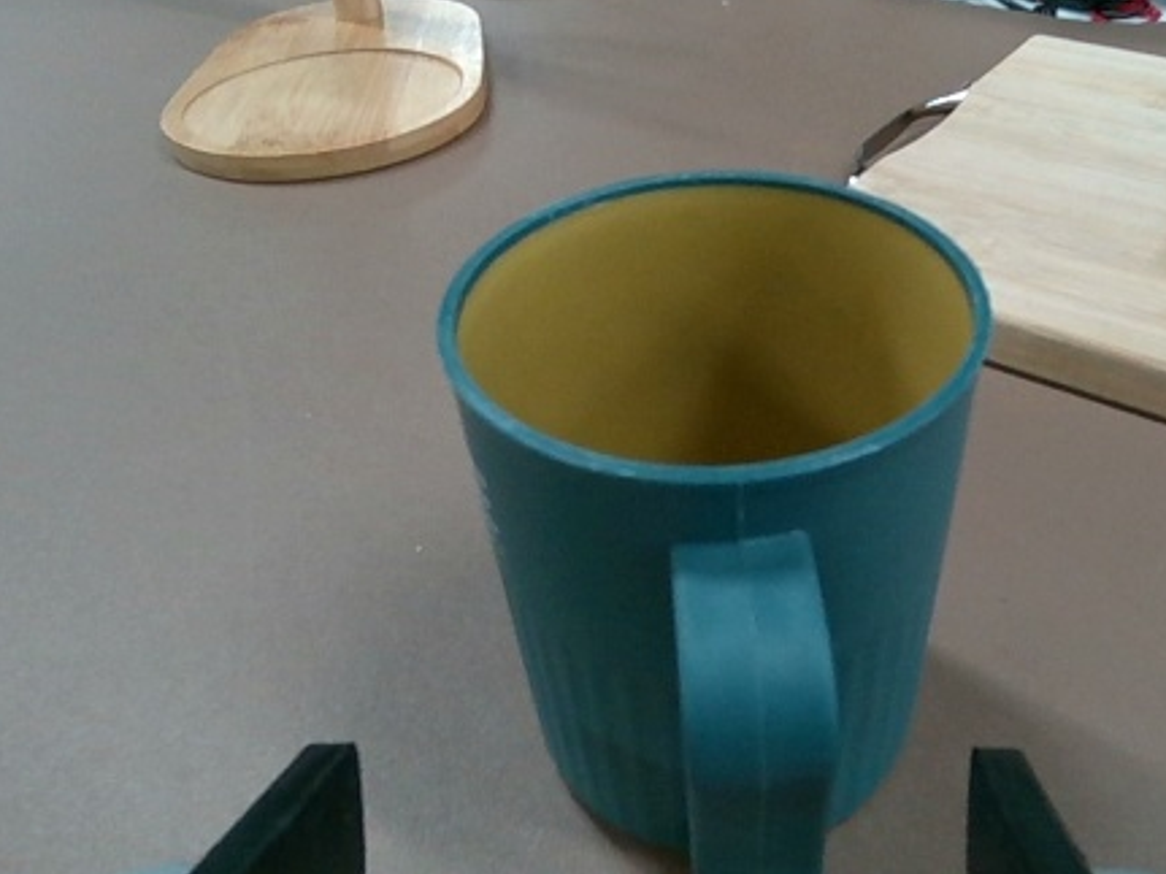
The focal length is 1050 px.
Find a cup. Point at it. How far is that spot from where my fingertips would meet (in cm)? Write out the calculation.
Where the fingertips would meet: pixel (665, 808), depth ≈ 16.4 cm
Cup: pixel (710, 483), depth ≈ 12.7 cm
Forward = object depth - fingertip depth = 12.7 - 16.4 = -3.7 cm
Right of the fingertips ≈ 0.8 cm
Down from the fingertips ≈ -5.4 cm
Total distance = √(forward² + right² + down²) = √((-3.7)² + 0.8² + (-5.4)²) = 6.6 cm
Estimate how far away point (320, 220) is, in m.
0.392
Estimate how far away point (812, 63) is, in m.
0.510
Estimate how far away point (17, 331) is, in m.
0.334
